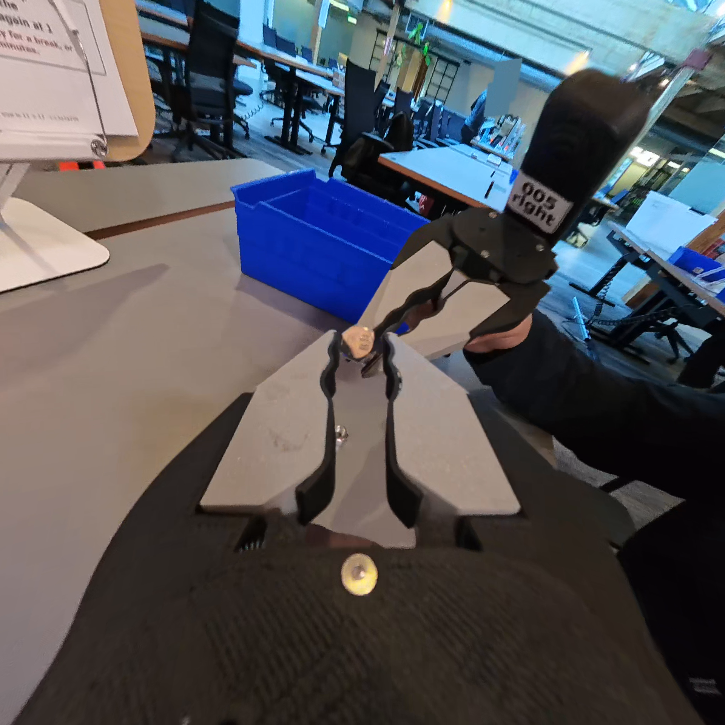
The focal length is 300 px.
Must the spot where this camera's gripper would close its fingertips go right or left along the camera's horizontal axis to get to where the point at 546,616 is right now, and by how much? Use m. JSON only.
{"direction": "right", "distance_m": 0.028}

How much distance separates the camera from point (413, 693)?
39 millimetres

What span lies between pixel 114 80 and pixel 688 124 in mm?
7923

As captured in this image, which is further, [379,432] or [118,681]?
[379,432]

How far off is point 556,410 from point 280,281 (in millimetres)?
365

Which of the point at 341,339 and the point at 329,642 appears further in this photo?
the point at 341,339

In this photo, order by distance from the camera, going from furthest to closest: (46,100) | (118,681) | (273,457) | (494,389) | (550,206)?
(494,389), (46,100), (550,206), (273,457), (118,681)

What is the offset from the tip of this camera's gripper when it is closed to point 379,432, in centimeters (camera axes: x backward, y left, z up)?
(-13.5, -1.6, -8.1)

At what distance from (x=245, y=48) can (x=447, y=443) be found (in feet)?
12.579

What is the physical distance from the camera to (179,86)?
215.1 centimetres

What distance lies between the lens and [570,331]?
2622 mm

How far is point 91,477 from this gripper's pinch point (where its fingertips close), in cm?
19.7

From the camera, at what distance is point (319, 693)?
0.127 ft

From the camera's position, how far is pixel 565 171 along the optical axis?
0.538 ft

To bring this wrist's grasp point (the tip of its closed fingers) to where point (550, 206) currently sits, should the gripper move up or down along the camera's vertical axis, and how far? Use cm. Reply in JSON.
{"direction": "up", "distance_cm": 8.1}

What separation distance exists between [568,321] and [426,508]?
3.327 meters

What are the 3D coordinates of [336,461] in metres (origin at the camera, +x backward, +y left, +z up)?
(-0.254, 0.022, -0.083)

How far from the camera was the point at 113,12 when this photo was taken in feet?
0.794

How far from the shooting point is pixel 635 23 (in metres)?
4.374

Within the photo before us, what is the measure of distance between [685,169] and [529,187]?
24.365 ft

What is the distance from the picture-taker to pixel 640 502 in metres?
1.471

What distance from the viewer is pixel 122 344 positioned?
0.879ft

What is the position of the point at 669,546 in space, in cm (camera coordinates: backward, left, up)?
(-29.3, -29.6, -17.8)

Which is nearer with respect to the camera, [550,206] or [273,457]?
[273,457]

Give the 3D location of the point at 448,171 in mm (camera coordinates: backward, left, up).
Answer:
(-1869, -528, 1175)

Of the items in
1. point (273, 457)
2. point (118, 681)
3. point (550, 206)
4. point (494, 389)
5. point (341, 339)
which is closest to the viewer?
point (118, 681)

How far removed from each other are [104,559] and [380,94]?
4.969 m
